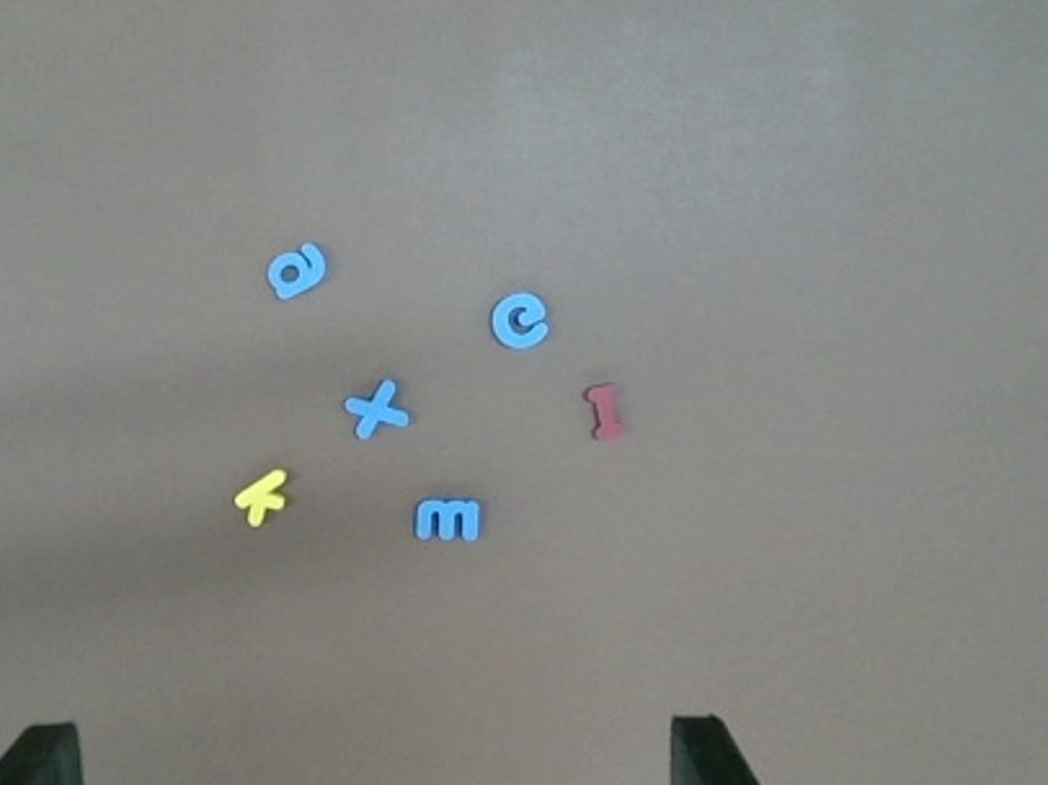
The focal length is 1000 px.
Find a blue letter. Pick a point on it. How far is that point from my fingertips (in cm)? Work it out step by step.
Where the fingertips would meet: at (378, 734), depth ≈ 16.4 cm
Blue letter: at (442, 520), depth ≈ 59.6 cm
Forward = object depth - fingertip depth = 59.6 - 16.4 = 43.2 cm
Right of the fingertips ≈ 1.0 cm
Down from the fingertips ≈ 2.9 cm
Total distance = √(forward² + right² + down²) = √(43.2² + 1.0² + 2.9²) = 43.3 cm
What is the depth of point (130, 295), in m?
0.58
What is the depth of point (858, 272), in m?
0.58
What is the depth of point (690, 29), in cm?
56.2
